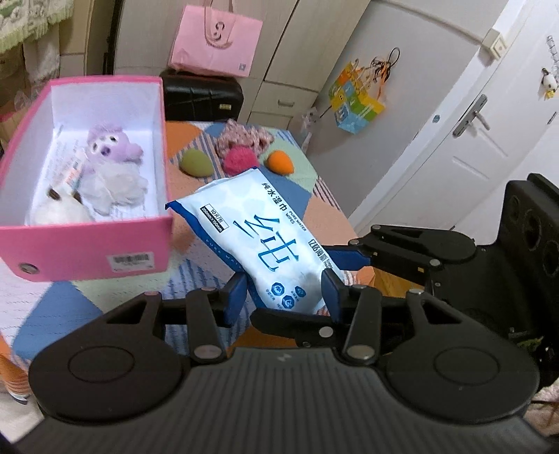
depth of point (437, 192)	112 centimetres
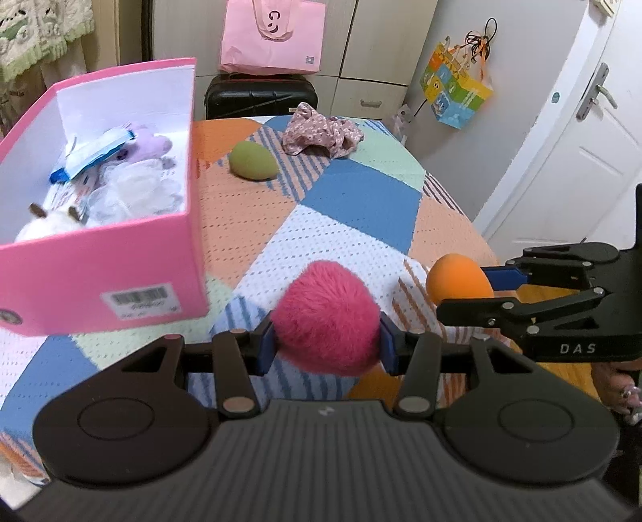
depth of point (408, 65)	107 centimetres
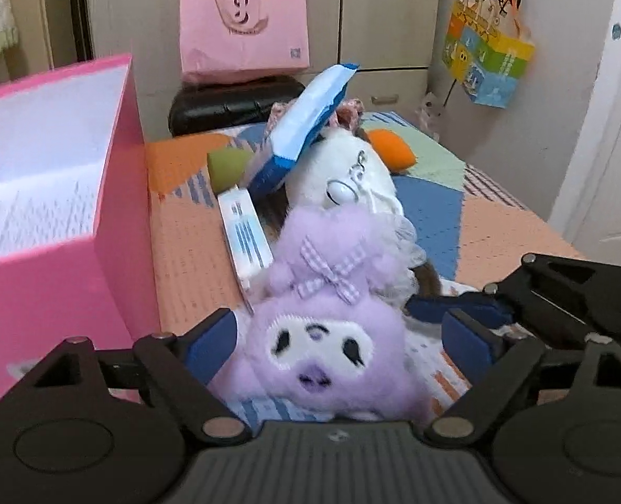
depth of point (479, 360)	11 centimetres
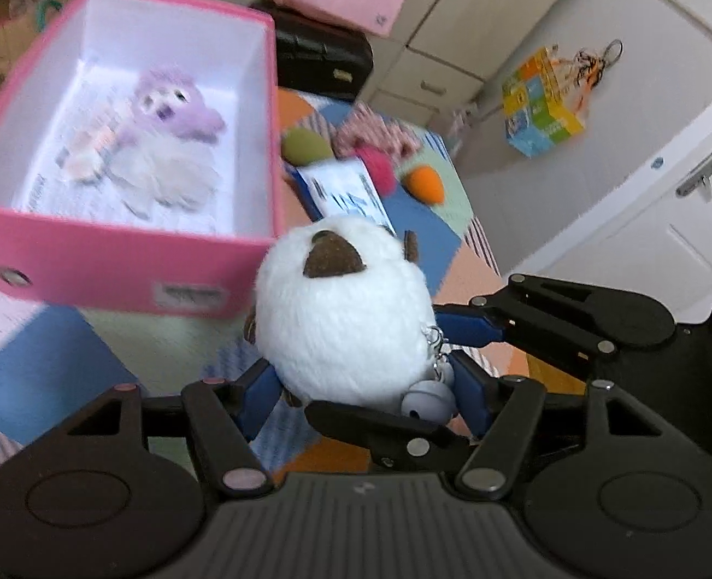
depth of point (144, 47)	33 centimetres
